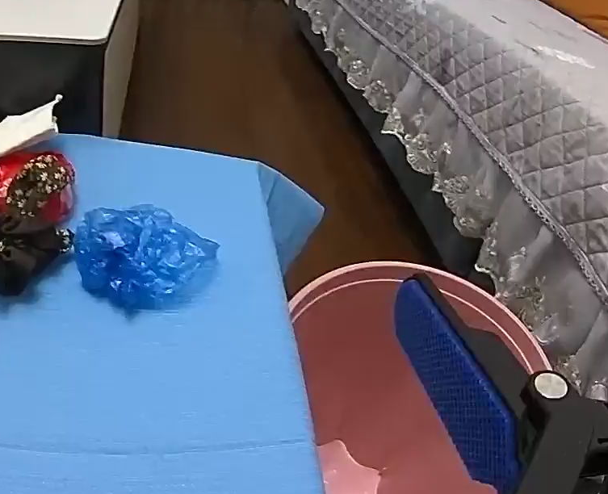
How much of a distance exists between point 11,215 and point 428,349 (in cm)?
25.8

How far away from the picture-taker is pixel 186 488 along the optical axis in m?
0.222

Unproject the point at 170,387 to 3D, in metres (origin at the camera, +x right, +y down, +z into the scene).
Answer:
(-0.070, 0.080, 0.262)

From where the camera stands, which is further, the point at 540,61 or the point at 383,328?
the point at 540,61

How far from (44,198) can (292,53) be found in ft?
4.592

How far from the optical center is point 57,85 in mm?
362

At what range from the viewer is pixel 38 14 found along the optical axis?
0.366 meters

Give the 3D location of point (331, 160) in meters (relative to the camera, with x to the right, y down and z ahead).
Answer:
(0.062, -0.189, 1.090)

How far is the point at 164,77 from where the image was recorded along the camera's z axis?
1213mm

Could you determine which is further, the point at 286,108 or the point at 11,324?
the point at 286,108

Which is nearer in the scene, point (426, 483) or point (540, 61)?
point (426, 483)

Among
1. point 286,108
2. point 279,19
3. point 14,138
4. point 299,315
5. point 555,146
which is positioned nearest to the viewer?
point 14,138

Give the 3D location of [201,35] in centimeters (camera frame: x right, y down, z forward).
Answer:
(-32.6, -69.5, 150.8)

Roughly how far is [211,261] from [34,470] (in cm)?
18.6

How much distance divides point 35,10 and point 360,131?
93.6 cm

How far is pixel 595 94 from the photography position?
0.531m

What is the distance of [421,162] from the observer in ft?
2.707

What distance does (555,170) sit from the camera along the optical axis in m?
0.545

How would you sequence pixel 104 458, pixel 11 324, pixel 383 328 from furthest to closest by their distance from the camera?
pixel 383 328, pixel 11 324, pixel 104 458

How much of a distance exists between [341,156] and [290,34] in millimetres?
816

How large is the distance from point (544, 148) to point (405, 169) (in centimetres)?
37.2

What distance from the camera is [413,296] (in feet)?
0.370

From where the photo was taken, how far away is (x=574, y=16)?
40.47 inches
